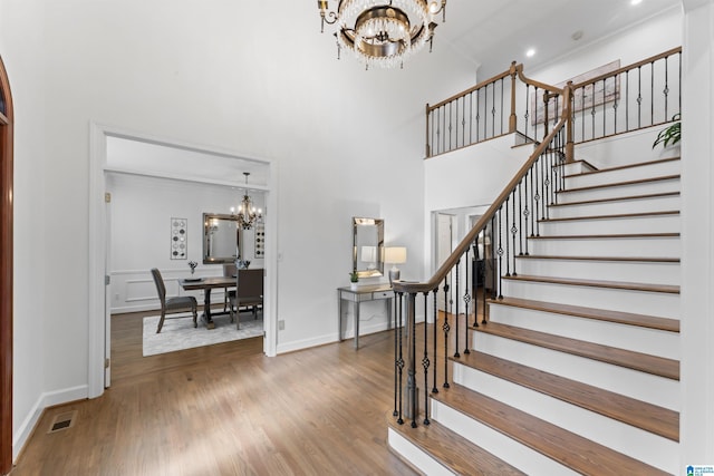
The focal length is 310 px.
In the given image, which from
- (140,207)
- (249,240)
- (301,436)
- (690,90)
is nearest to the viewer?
(690,90)

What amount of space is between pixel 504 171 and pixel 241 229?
6226 millimetres

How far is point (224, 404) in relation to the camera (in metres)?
2.68

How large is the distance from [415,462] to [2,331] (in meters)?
2.60

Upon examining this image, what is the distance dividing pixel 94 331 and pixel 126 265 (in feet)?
14.6

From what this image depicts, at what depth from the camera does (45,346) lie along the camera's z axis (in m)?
2.60

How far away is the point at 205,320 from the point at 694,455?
5795 millimetres

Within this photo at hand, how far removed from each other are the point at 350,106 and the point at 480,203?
93.9 inches

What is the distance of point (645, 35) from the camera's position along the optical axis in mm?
4914

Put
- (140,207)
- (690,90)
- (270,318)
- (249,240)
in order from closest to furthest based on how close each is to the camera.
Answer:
(690,90), (270,318), (140,207), (249,240)

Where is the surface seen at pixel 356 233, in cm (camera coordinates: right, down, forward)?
(-1, -7, 457)

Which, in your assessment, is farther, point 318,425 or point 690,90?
point 318,425

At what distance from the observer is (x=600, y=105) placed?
209 inches

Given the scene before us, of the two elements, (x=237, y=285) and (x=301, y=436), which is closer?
(x=301, y=436)

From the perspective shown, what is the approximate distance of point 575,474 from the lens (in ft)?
4.74

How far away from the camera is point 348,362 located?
3.59 m

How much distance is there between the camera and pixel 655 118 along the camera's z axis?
4.76 meters

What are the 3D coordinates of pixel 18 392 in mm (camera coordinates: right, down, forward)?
(-2293, 1050, 2117)

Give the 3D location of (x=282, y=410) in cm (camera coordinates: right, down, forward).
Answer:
(-61, 143, 258)

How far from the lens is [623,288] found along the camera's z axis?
6.96ft

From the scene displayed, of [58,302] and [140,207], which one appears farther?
[140,207]

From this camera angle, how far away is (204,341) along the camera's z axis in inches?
174

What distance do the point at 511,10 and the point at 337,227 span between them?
4.45 meters
